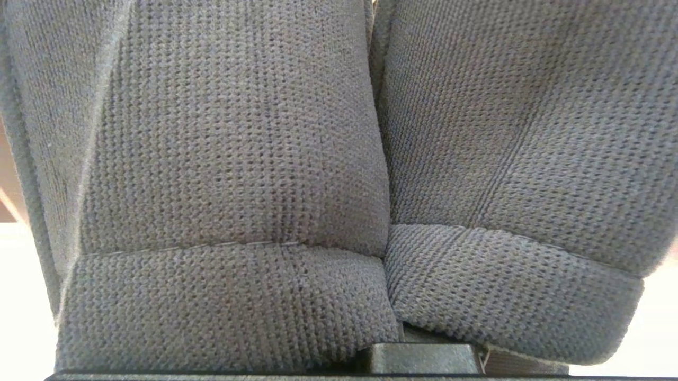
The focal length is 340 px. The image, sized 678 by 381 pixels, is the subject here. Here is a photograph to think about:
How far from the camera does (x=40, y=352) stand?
0.690 metres
